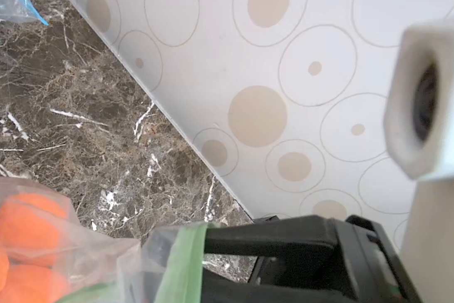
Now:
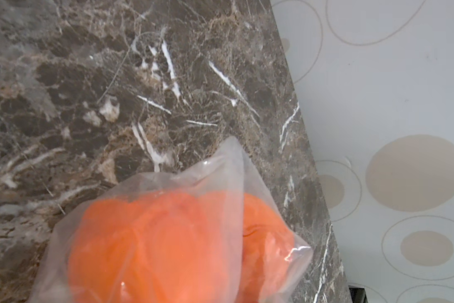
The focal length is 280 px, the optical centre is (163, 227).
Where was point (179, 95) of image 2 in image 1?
[27, 138]
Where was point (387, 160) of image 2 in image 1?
[236, 114]
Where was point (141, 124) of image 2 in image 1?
[1, 163]
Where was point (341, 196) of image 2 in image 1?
[225, 151]
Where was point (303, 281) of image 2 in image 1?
[183, 221]
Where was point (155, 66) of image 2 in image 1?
[5, 129]
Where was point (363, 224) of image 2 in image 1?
[249, 166]
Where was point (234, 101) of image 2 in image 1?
[79, 124]
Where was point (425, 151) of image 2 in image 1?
[254, 98]
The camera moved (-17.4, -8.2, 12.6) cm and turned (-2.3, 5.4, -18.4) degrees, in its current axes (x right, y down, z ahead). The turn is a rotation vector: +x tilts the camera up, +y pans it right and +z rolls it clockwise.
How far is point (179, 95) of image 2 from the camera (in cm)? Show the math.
Same point in image 1: (27, 138)
Lens distortion: small, but non-square pixels can throw off triangulation
Estimated depth: about 21.4 cm
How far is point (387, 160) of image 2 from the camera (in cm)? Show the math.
Same point in image 1: (236, 114)
Lens distortion: small, but non-square pixels can throw off triangulation
Estimated depth: about 40.2 cm
